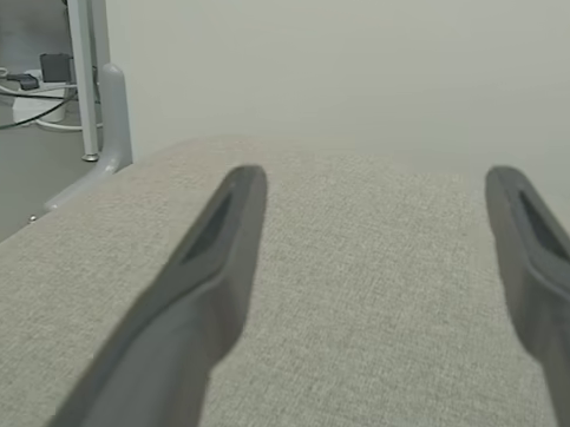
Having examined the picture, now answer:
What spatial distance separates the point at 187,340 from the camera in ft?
0.248

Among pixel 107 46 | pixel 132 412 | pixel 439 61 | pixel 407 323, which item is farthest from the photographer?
pixel 107 46

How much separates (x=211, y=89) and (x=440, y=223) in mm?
580

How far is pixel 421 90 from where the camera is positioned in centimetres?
71.4

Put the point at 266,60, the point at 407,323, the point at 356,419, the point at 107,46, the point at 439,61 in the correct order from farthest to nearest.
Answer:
the point at 107,46 > the point at 266,60 > the point at 439,61 > the point at 407,323 > the point at 356,419

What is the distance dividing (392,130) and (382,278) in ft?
1.556

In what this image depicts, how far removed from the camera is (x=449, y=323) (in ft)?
0.944

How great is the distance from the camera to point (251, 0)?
77.0 centimetres

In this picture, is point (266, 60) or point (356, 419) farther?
point (266, 60)

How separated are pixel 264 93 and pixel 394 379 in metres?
0.626

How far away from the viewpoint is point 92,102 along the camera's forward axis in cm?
108.0

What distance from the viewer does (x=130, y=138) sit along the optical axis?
1010mm

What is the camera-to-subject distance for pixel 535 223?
8.6 centimetres

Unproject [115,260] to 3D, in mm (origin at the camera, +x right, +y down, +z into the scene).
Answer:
(-91, 24, 345)

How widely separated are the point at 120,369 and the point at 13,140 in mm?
1358

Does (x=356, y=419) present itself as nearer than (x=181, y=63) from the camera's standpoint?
Yes

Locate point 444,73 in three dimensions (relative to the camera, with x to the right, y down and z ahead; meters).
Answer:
(0.196, -0.173, 0.688)

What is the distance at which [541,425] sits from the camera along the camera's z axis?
0.235m

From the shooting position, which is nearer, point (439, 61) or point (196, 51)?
point (439, 61)

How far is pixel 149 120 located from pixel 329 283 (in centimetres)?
71.9

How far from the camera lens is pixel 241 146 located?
486 millimetres

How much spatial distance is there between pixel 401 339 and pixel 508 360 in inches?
1.99

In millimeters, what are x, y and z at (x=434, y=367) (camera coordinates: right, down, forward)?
(68, 70, 265)
